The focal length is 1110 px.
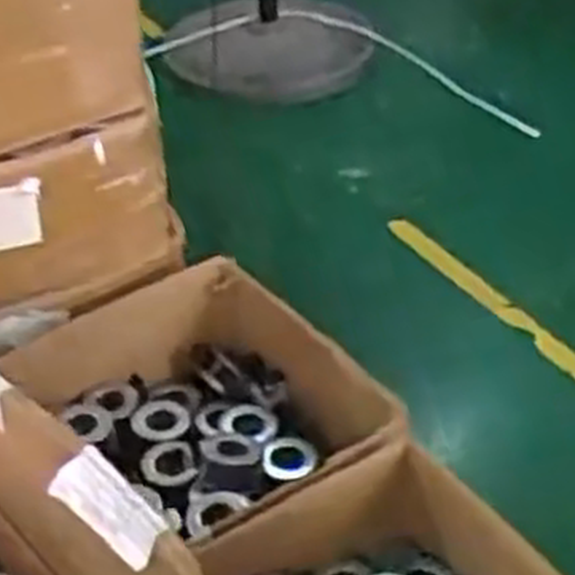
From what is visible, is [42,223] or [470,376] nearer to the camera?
[42,223]

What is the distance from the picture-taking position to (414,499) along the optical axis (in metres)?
1.001

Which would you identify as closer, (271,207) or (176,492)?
(176,492)

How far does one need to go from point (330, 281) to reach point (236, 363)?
0.780 m

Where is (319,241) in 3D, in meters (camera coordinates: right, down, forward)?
(0.054, -0.079, 1.937)

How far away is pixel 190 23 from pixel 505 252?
0.766m

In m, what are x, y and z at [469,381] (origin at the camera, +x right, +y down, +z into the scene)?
(0.340, 0.177, 2.105)

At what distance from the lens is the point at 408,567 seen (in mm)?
1016

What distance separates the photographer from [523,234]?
1932 millimetres

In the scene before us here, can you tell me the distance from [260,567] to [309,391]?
29.3 centimetres

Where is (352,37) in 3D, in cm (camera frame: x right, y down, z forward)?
(12.1, -46.7, 213.7)

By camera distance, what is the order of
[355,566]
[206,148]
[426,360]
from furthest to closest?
[426,360]
[206,148]
[355,566]

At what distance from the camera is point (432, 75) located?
211.2cm

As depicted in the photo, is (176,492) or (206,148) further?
(206,148)

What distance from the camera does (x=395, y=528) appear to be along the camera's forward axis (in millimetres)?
1010

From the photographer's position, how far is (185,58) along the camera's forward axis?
81.60 inches

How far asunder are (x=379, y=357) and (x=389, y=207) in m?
0.305

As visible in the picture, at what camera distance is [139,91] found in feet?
3.539

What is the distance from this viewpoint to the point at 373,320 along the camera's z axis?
6.697ft

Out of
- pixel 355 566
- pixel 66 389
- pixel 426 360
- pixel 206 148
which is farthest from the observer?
pixel 426 360

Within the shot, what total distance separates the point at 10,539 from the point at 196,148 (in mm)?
1122

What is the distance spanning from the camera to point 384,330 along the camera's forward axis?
6.729 feet

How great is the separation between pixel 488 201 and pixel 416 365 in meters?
0.339
